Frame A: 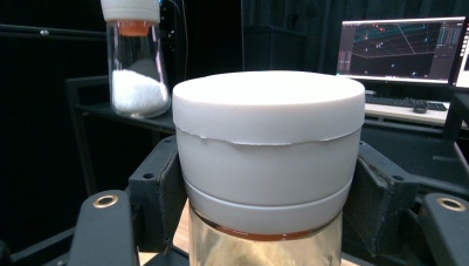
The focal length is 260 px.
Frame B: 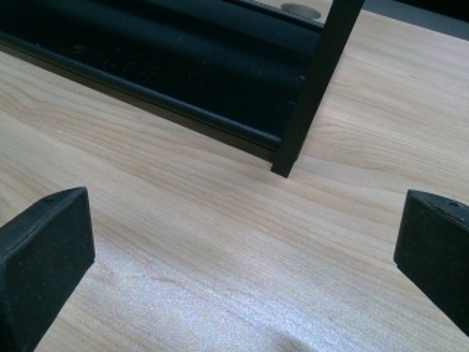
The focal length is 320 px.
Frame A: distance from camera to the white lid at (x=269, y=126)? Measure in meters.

Around 0.059 m.

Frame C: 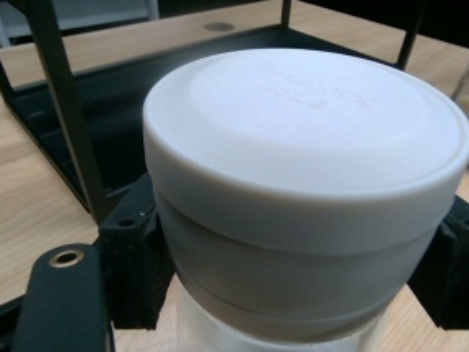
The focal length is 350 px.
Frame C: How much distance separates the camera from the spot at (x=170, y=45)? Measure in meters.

About 0.413 m from the camera.

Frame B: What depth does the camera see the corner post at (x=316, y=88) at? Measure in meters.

About 0.174 m from the camera.

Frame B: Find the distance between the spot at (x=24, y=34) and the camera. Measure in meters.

About 0.258 m from the camera.

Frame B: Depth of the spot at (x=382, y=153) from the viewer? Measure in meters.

Roughly 0.242 m.

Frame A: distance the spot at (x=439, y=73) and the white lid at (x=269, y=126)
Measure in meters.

Approximately 2.167 m.

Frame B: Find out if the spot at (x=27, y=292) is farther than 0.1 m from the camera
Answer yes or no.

No.

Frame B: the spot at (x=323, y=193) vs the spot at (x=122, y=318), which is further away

The spot at (x=323, y=193), I'd say.

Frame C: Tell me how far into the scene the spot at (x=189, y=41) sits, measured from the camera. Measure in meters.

The depth is 0.423 m.

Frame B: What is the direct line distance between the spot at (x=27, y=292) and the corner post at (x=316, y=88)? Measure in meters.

About 0.158 m apart.

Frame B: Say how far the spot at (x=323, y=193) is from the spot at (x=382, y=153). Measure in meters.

They're about 0.068 m apart.

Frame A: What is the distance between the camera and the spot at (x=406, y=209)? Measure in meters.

Around 0.068 m.

